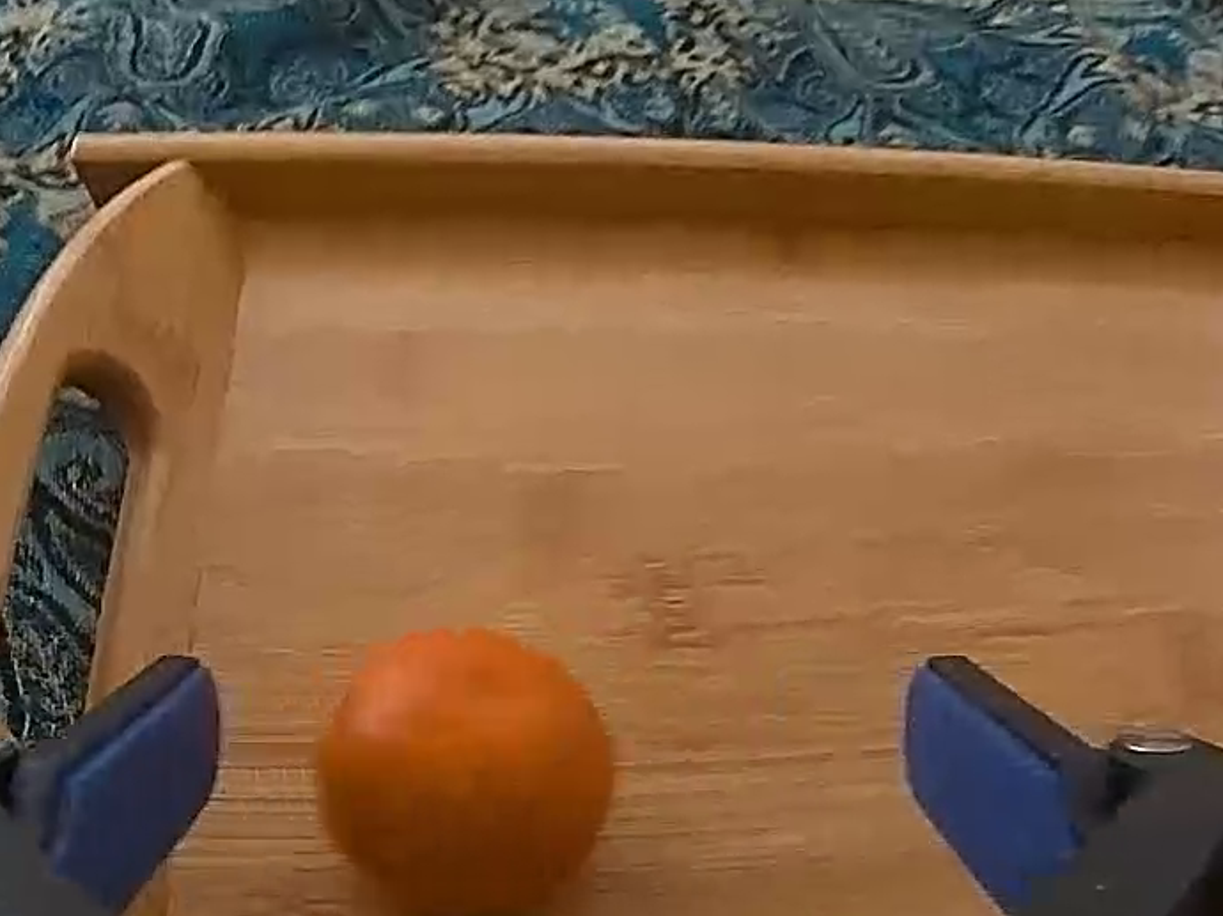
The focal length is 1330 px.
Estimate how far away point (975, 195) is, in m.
0.316
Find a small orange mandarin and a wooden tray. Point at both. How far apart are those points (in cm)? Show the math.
Small orange mandarin: at (465, 759), depth ~ 16.2 cm
Wooden tray: at (750, 431), depth ~ 26.0 cm
Difference across the image ~ 6.1 cm
Depth difference = 26.0 - 16.2 = 9.8 cm
Distance = sqrt(difference across the image**2 + depth difference**2) = sqrt(6.1**2 + 9.8**2) = 11.5 cm
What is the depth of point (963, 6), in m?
0.449
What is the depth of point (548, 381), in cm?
26.6
